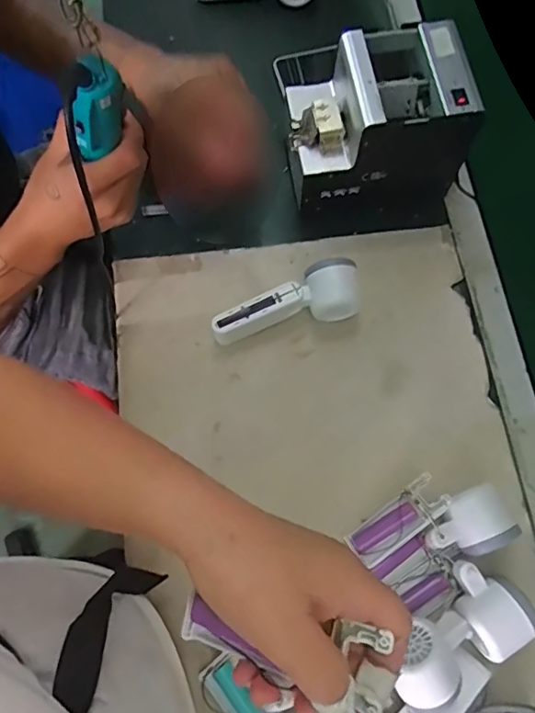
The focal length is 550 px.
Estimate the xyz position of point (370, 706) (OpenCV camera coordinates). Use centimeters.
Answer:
(4.5, 15.3, 23.9)

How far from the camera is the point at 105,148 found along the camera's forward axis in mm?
440

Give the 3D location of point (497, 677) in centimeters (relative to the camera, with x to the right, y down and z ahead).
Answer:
(20.9, 29.2, 49.6)

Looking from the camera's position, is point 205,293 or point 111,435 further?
point 205,293

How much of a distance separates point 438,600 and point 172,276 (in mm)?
437

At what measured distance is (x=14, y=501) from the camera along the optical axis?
275 millimetres

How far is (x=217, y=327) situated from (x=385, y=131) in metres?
0.257

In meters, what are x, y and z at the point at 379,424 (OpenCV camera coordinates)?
(0.118, 0.073, 0.579)

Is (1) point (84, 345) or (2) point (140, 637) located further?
(1) point (84, 345)

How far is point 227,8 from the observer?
769 millimetres

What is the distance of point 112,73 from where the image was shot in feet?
1.259

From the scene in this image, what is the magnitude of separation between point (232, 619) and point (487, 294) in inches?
19.73

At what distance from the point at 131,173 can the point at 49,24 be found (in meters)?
0.335

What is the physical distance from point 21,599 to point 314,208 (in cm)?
48.6

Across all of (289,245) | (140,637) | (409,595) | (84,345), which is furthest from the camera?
(84,345)

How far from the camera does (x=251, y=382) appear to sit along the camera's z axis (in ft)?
1.924

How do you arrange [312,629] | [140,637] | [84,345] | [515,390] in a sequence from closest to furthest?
1. [312,629]
2. [140,637]
3. [515,390]
4. [84,345]

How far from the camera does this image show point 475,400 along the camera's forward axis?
0.577 meters

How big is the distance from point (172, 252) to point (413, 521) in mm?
392

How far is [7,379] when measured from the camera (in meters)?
0.270

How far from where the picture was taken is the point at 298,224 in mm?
644

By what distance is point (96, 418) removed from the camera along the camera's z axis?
10.92 inches

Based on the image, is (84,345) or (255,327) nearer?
(255,327)
